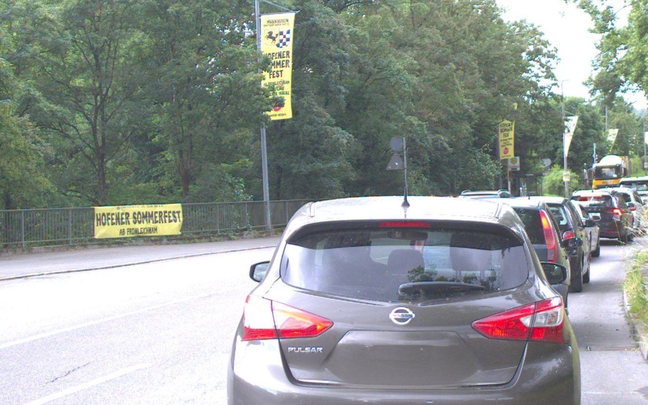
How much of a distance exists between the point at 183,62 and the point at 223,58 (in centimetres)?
224

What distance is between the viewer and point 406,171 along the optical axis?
7493cm

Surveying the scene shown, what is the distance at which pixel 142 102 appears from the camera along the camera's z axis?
5913cm

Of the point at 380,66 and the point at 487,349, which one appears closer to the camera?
the point at 487,349

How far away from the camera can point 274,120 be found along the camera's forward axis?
5236 centimetres

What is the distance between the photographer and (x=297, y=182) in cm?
6204

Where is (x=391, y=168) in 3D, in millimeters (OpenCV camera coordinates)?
(3068, -1515, 73966)

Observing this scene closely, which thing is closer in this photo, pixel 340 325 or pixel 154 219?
pixel 340 325

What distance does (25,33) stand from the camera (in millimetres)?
48706

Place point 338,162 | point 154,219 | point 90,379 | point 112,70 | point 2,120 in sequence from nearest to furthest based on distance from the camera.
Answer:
point 90,379
point 2,120
point 154,219
point 112,70
point 338,162

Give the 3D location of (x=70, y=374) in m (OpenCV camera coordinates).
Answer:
(-2.16, 1.46, 13.87)

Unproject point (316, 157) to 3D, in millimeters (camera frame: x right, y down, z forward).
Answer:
(-267, -1704, 61781)

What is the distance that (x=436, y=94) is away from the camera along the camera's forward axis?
7509 cm

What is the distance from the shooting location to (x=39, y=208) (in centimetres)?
4307

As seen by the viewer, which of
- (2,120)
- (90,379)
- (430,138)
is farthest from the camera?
(430,138)

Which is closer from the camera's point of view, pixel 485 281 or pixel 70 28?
pixel 485 281

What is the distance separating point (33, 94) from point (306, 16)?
1415 centimetres

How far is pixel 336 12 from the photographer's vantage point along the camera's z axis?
62.2 metres

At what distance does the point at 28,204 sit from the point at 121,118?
4.37 meters

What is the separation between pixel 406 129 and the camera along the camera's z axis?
66.8 m

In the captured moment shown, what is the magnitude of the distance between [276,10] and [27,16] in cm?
1614

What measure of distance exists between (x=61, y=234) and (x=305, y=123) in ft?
59.8

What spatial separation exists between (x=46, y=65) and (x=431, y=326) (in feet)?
148
